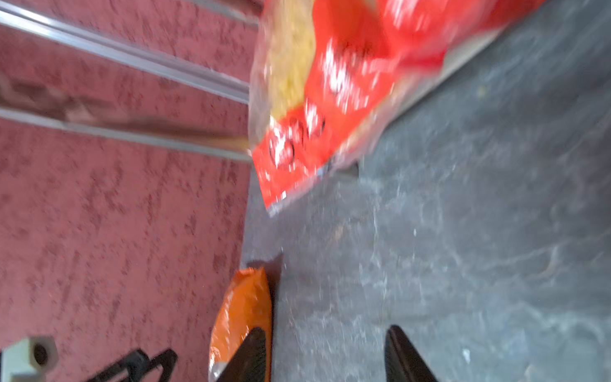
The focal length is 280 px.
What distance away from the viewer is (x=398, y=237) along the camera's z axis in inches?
9.01

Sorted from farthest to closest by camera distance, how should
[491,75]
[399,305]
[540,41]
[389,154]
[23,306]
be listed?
[23,306] → [389,154] → [399,305] → [491,75] → [540,41]

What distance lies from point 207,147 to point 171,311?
0.53 m

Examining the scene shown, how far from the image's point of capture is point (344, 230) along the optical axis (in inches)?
11.75

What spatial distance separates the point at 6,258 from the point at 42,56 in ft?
1.21

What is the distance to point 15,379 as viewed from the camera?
25.1 cm

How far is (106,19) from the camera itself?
0.57 meters

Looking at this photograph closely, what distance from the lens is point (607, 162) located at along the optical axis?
121 mm

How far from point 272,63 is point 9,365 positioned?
322mm

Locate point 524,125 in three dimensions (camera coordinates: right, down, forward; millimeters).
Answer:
(127, -36, 154)

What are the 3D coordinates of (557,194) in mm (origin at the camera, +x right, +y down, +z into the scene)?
(130, 2, 136)

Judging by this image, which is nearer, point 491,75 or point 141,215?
point 491,75

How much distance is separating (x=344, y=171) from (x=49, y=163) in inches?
23.75

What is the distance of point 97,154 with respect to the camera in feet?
1.99

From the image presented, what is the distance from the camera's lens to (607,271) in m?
0.12

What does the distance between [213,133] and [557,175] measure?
0.760 ft

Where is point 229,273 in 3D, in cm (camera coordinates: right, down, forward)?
(-18.2, 18.5, 69.4)

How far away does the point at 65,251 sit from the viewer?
0.56 metres

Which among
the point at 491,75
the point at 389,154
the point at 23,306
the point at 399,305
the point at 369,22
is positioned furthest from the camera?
the point at 23,306

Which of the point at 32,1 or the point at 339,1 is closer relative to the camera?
the point at 339,1

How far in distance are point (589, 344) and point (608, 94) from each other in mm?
108

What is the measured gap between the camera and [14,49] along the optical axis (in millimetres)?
570

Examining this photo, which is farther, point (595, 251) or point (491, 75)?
point (491, 75)
